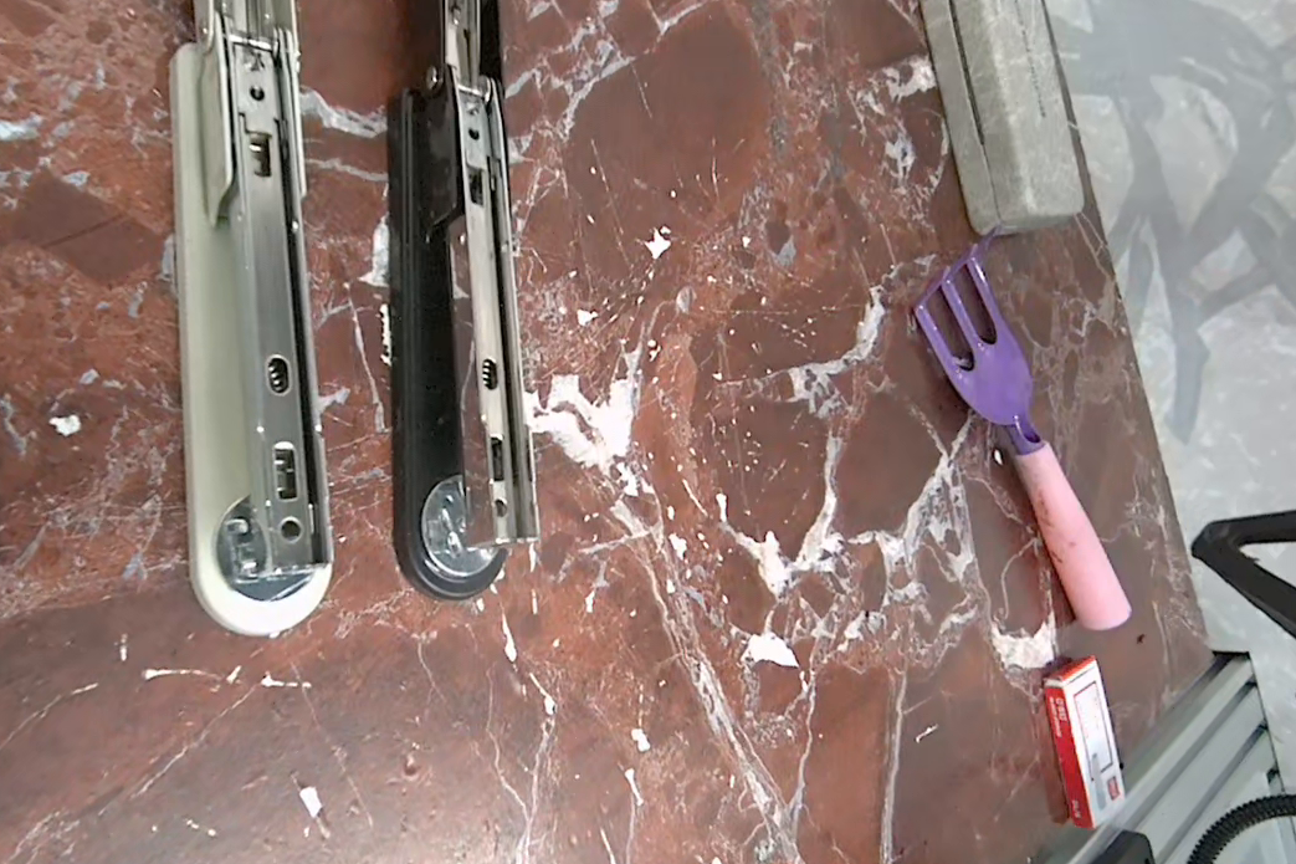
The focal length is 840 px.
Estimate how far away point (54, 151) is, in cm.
21.9
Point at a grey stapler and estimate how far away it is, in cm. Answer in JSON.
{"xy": [242, 231], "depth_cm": 21.6}
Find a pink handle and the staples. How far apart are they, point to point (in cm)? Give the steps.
Pink handle: pixel (1071, 538), depth: about 44.4 cm
Staples: pixel (1081, 753), depth: about 43.0 cm
Difference in the image plane: about 10.2 cm
Depth difference = 44.4 - 43.0 = 1.4 cm
Distance = sqrt(difference in the image plane^2 + depth difference^2) = sqrt(10.2^2 + 1.4^2) = 10.3 cm
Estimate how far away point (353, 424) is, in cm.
25.4
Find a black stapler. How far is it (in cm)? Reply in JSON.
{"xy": [460, 231], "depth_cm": 25.1}
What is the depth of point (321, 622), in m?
0.240
